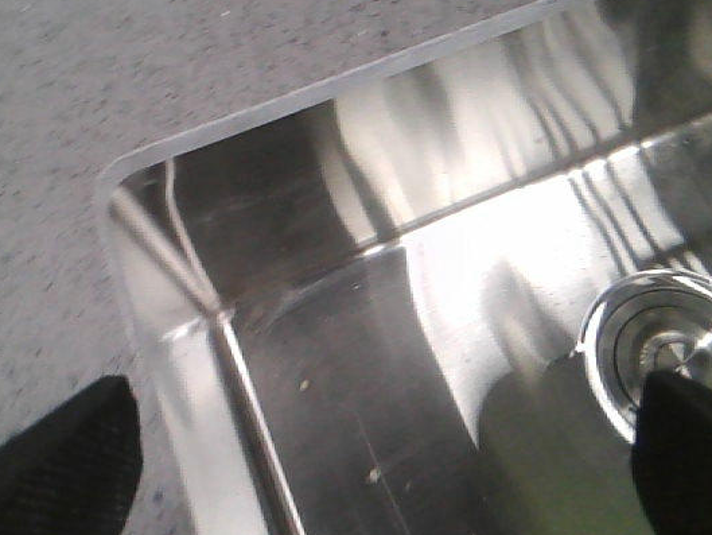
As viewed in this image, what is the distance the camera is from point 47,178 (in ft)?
0.918

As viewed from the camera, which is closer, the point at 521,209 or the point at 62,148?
the point at 62,148

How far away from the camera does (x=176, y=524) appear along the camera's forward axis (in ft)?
0.774

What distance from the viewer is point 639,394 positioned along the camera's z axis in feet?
1.472

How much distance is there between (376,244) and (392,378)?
0.309ft

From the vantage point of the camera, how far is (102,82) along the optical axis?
29.7cm

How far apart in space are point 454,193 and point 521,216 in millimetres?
60

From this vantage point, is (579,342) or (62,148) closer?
(62,148)

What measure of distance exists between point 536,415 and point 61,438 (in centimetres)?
39.3

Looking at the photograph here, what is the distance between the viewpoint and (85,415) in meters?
0.094

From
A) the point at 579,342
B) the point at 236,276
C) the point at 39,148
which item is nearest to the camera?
the point at 39,148

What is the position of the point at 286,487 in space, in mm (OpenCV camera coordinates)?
(-43, 135, 412)

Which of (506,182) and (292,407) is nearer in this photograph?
(292,407)

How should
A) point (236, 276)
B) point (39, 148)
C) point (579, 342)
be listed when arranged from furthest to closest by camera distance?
point (579, 342) → point (236, 276) → point (39, 148)

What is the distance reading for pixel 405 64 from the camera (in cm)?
30.6

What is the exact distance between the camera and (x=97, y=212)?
0.276 m

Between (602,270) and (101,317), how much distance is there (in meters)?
0.351

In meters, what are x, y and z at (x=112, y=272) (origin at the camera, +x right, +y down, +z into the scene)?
(-0.099, 0.002, 0.266)

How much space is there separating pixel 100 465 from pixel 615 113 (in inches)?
17.29

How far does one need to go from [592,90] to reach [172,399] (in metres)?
0.310

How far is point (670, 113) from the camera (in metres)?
0.489

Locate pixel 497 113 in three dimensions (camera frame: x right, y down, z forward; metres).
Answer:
(0.082, -0.090, 0.384)

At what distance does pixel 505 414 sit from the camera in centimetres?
43.9
